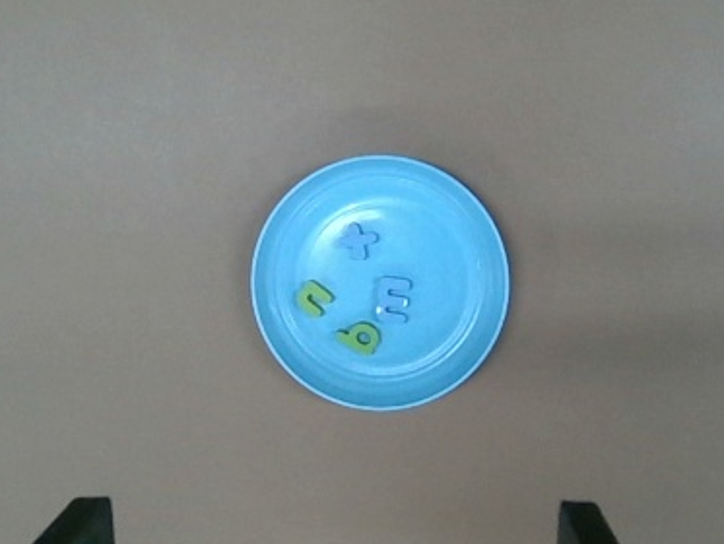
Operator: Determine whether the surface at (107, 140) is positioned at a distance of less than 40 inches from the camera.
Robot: yes
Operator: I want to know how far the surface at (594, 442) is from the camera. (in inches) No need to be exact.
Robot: 24 inches
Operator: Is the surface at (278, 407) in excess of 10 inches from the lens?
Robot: yes
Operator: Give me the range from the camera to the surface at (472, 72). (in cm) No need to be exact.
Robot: 58 centimeters
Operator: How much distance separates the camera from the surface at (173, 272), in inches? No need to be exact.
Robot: 24 inches
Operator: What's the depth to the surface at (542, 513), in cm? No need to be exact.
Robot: 63 centimeters
